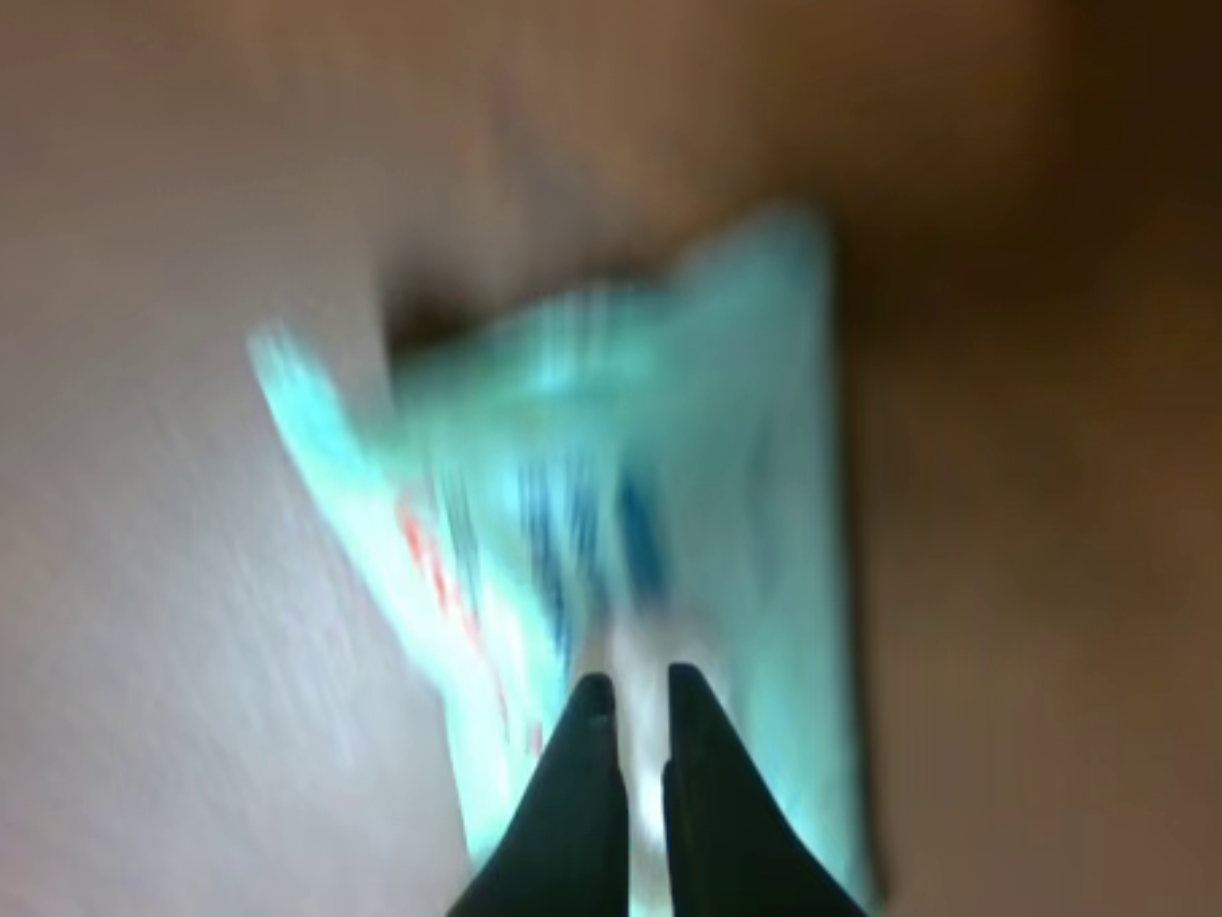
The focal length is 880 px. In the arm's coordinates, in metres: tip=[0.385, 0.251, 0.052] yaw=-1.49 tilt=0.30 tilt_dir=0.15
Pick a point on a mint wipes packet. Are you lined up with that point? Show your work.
Mint wipes packet: at (589, 473)
Going straight down, the gripper lands at: (629, 582)
Gap right in the picture ≈ -0.007 m
Gap up in the picture ≈ 0.020 m
Picture right, in the arm's axes = (cos(yaw), sin(yaw)) = (cos(-1.49), sin(-1.49)) = (0.081, -0.997)
Picture up, in the arm's axes = (-sin(yaw), cos(yaw)) = (0.997, 0.081)
Move = gap right × picture right + gap up × picture up = -0.007 × (0.081, -0.997) + 0.020 × (0.997, 0.081) = (0.019, 0.009) m
New position = tip + move = (0.385, 0.251) + (0.019, 0.009) = (0.404, 0.260) m
Length of the move = √(0.019² + 0.009²) = 0.021 m
Lined up (within 0.02 m)? 0.021 ≥ 0.02, so no
